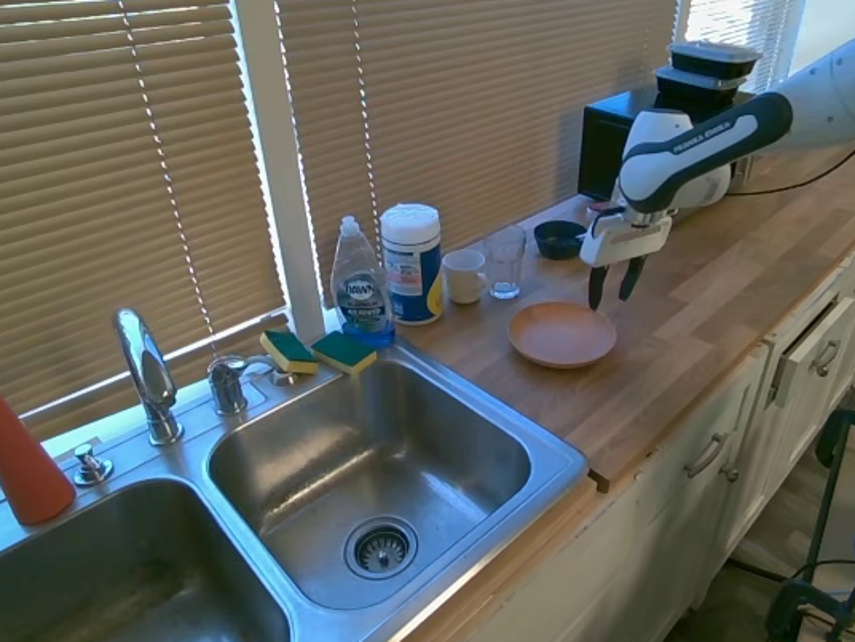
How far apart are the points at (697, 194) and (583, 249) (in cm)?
20.3
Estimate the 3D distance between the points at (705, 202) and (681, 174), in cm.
12.5
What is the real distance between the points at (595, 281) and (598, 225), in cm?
11.4
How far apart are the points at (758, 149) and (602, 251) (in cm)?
30.7
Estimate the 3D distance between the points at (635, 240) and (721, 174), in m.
0.194
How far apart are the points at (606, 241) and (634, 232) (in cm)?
7.3
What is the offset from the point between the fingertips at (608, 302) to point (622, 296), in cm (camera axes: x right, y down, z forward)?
3.1, -1.1, 2.1
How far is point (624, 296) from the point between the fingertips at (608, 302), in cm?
4.0
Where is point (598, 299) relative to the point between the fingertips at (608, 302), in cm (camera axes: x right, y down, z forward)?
-2.7, -0.7, -4.6
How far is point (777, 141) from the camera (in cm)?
76.8
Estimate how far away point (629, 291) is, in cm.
116.2
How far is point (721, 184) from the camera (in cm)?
93.7
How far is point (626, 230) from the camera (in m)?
1.052
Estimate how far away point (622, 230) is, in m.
1.046
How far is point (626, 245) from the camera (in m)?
1.071
